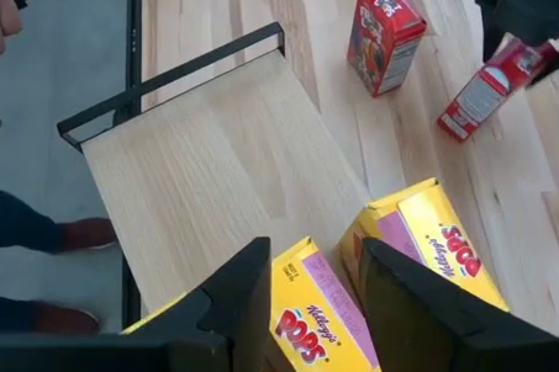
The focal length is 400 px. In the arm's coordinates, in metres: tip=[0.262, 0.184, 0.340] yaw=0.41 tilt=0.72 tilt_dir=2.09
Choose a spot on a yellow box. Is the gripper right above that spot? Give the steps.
Yellow box: pixel (311, 327)
Spot straight below the gripper: (319, 286)
Offset right in the picture ~ -0.004 m
Offset up in the picture ~ -0.018 m
Picture right, in the arm's axes = (cos(yaw), sin(yaw)) = (cos(0.41), sin(0.41)) = (0.917, 0.399)
Picture up, in the arm's axes = (-sin(yaw), cos(yaw)) = (-0.399, 0.917)
Move = offset right * picture right + offset up * picture up = -0.004 * (0.917, 0.399) + (-0.018) * (-0.399, 0.917) = (0.004, -0.018) m
New position = tip + move = (0.262, 0.184) + (0.004, -0.018) = (0.266, 0.166) m
Length of the move = sqrt(0.004**2 + (-0.018)**2) = 0.018 m
Lined up (within 0.02 m)? 0.018 < 0.02, so yes
